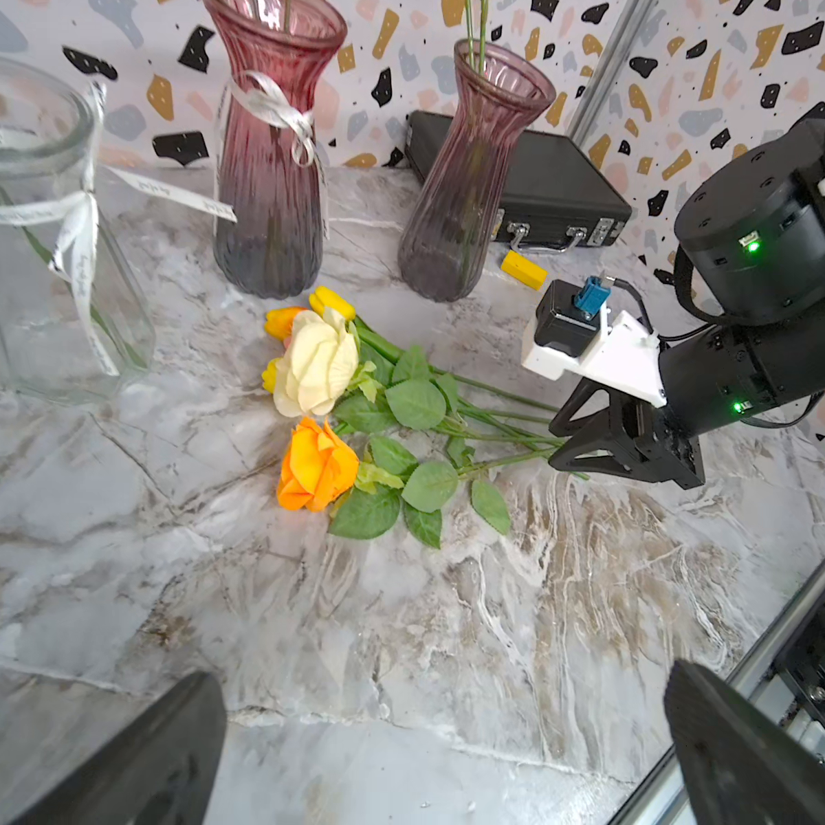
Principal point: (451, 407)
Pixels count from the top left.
[request] Give three numbers, x, y, z, in cm: the position of the big leaf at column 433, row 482 relative to the camera, with axes x right, y down, z forward.
[reply] [-1.0, 4.1, 38.4]
[request] Report x, y, z in cm for the plain pink vase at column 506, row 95, relative to the camera, with axes x right, y down, z forward.
[reply] [5.0, -26.1, 38.6]
[request] Locate the white rose in 3D relative to the camera. Output x, y, z in cm, where the axes are x right, y down, z forward.
[reply] [-9.6, -4.5, 34.8]
